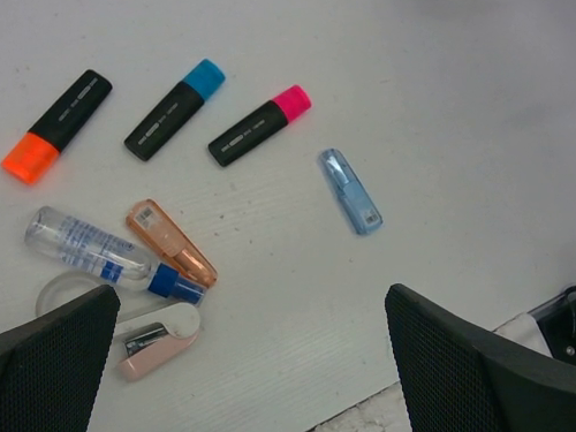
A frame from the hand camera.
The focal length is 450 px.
The spot at pixel 523,81 lies at roughly 550 millimetres from the camera.
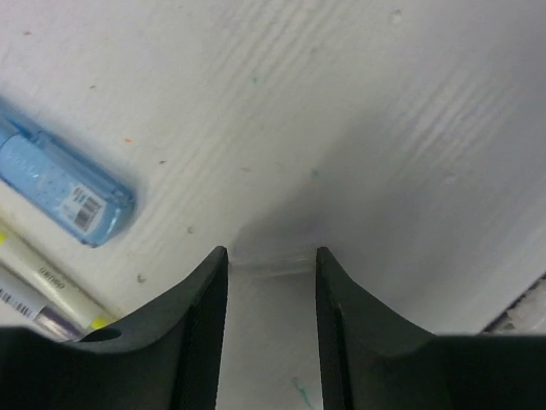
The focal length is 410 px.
The spot at pixel 9,258 lies at roughly 176 millimetres from the camera.
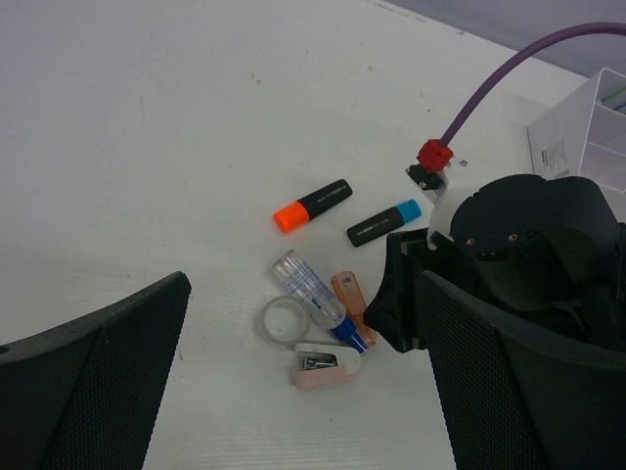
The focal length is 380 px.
The spot at pixel 44,32 lies at roughly 410 millimetres from the camera.
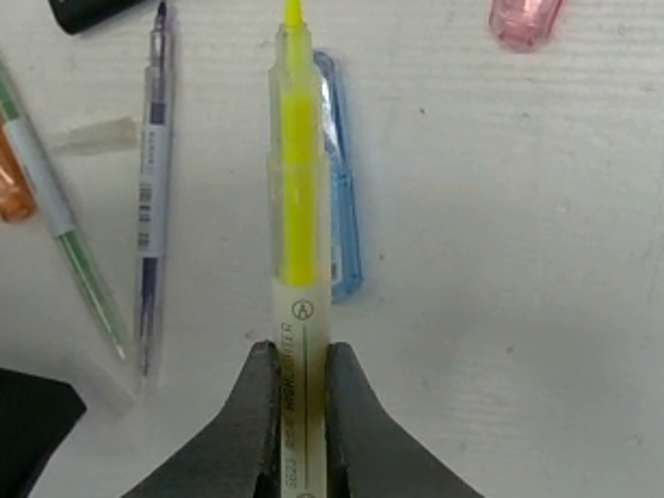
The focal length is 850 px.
The spot at pixel 606,154 lies at roughly 276 millimetres from the camera.
